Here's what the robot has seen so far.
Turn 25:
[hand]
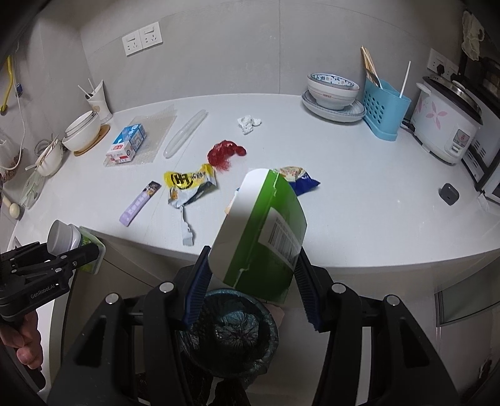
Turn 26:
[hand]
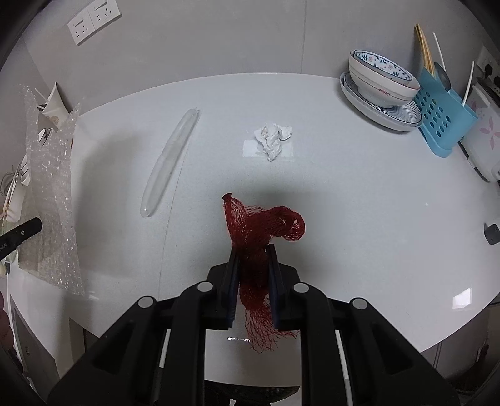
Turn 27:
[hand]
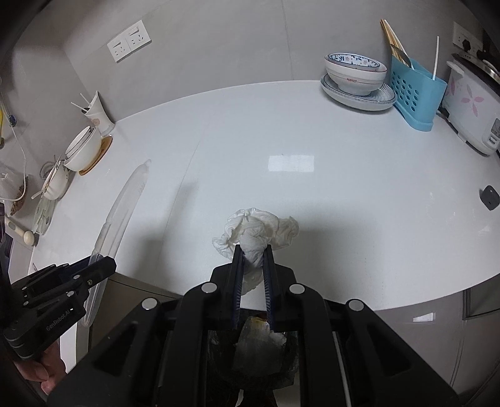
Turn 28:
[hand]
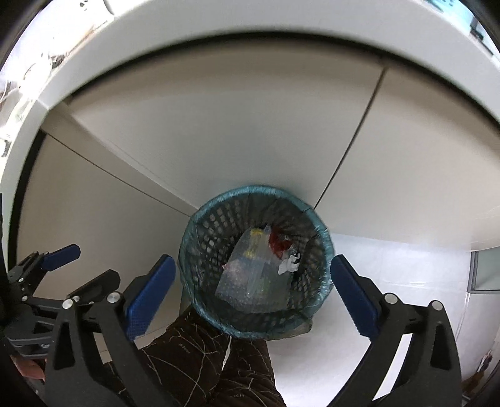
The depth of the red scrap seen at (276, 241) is 521 mm.
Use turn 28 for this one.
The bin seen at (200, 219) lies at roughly 343 mm from the camera.
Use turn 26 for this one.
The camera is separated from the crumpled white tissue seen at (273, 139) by 242 mm.
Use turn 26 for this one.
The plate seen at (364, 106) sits 252 mm from the camera.
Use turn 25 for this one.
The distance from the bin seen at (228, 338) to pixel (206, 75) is 937 mm.
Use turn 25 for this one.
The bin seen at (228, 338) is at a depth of 599 mm.
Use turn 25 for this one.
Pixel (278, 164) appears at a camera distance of 351 mm.
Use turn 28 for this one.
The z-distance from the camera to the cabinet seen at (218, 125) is 199 mm.
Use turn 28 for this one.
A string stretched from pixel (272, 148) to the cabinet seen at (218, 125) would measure 70 mm.
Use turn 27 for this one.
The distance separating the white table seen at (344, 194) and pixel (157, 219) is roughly 289 mm.
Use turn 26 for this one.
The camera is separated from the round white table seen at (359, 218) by 211 mm.
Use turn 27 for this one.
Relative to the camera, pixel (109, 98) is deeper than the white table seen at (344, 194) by 259 mm.
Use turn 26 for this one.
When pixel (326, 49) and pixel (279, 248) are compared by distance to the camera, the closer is pixel (279, 248).
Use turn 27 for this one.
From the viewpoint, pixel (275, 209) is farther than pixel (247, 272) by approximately 140 mm.
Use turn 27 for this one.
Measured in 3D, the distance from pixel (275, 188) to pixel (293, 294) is 213 mm.
